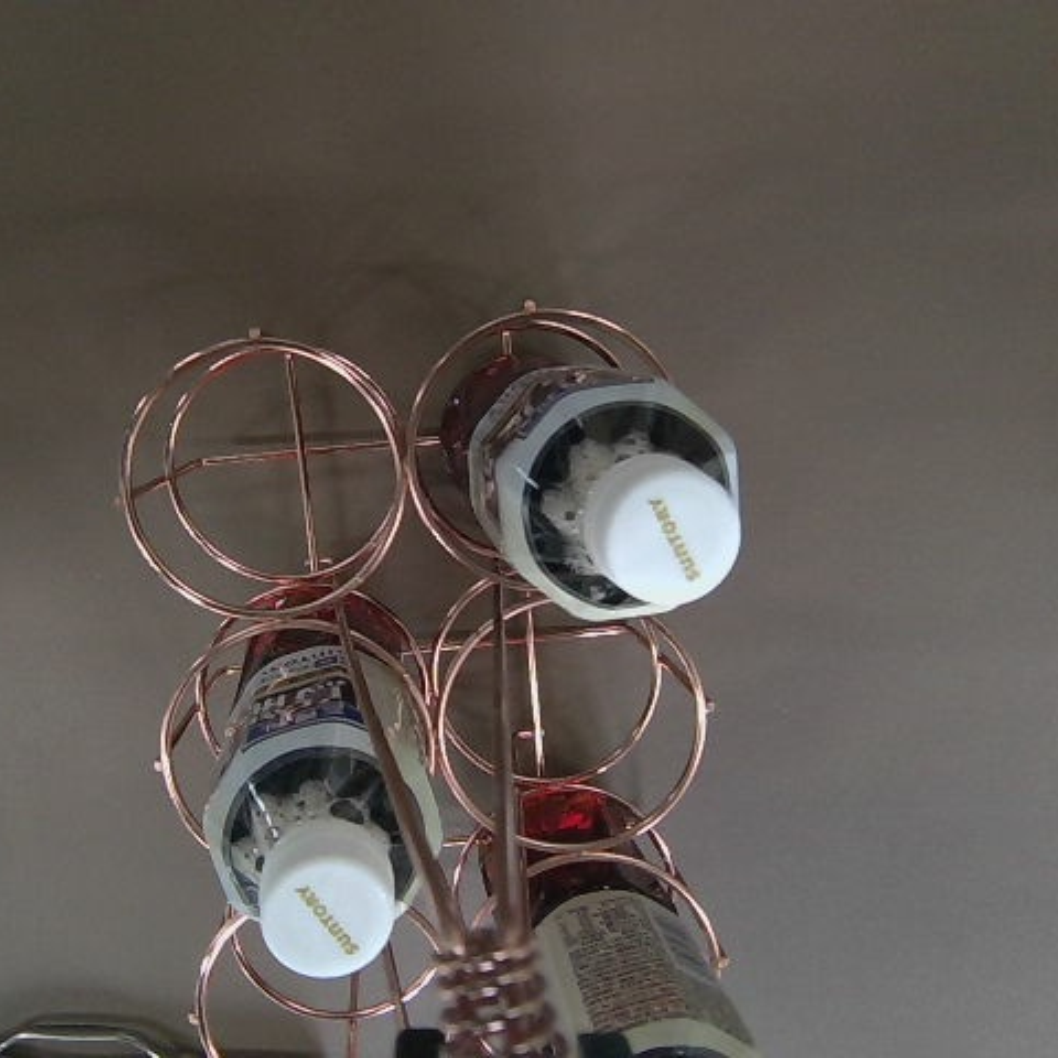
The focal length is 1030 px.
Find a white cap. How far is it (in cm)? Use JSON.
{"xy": [329, 909], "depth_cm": 23.7}
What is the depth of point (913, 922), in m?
0.453
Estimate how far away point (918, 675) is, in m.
0.434
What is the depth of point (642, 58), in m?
0.401
